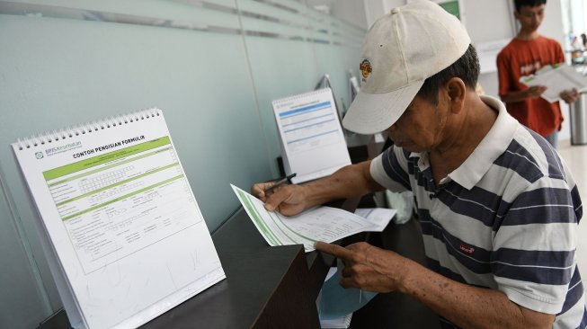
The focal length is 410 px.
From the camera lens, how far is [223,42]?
1.42 m

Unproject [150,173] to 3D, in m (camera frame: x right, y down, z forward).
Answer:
(-0.22, 0.01, 0.64)

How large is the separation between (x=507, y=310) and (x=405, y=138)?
39 cm

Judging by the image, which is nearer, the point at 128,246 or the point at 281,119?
the point at 128,246

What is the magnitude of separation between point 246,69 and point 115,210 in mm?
1092

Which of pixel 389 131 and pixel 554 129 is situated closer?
pixel 389 131

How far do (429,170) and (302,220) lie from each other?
362 mm

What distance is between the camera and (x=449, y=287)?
2.75ft

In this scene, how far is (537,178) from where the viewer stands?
0.81 m

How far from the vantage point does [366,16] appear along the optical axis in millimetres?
5613

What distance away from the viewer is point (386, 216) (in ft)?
4.86

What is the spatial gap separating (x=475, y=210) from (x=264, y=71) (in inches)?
43.5

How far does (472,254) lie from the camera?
0.97m

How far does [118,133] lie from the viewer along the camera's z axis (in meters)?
0.61

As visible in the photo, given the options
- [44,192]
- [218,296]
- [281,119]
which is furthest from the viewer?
[281,119]

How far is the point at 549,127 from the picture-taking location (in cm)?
275

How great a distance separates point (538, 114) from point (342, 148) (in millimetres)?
1922

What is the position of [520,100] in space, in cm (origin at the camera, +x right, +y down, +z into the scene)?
(149, -42, 273)

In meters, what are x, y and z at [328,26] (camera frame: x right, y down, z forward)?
(0.27, -1.05, 3.14)

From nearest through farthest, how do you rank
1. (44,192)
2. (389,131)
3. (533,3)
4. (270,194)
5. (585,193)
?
(44,192)
(389,131)
(270,194)
(533,3)
(585,193)

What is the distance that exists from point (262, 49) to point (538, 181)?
1240 mm

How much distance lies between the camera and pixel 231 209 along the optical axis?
1.30 meters

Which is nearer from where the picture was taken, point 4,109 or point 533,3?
point 4,109
